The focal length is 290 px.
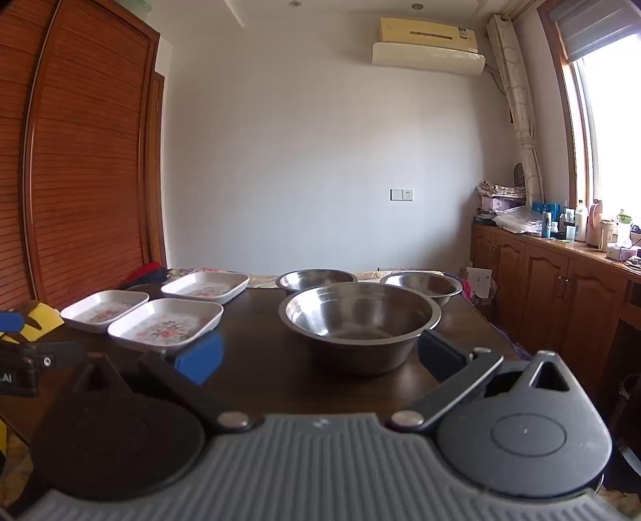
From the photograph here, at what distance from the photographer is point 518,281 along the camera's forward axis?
4.918 feet

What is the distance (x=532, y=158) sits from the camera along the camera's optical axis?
1617 millimetres

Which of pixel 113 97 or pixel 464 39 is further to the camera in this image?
pixel 464 39

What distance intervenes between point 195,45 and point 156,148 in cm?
157.5

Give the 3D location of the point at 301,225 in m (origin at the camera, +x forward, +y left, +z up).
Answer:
(2.230, 0.160, 0.291)

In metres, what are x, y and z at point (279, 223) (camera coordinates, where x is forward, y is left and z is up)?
(2.234, 0.330, 0.309)

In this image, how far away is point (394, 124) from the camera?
6.664ft

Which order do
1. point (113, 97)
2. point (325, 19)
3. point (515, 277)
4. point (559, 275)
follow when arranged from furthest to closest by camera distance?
1. point (325, 19)
2. point (515, 277)
3. point (559, 275)
4. point (113, 97)

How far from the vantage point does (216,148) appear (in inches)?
83.85

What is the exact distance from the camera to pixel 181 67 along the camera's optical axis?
6.476ft

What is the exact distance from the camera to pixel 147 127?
110.1 cm

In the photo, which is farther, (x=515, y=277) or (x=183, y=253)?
(x=183, y=253)

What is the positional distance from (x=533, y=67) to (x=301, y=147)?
1.93 meters

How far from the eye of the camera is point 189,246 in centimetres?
230.8

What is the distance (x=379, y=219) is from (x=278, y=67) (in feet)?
4.83

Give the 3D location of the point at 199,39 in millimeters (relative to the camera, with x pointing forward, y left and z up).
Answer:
(1913, 1106, 2011)

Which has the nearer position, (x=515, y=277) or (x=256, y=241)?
(x=515, y=277)

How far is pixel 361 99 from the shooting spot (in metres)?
2.00

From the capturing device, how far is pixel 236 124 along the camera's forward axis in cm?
208.2

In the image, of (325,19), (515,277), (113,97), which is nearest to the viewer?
(113,97)

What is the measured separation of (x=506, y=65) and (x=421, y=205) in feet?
4.52

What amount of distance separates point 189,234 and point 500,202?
96.25 inches

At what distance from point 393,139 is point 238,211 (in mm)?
1312
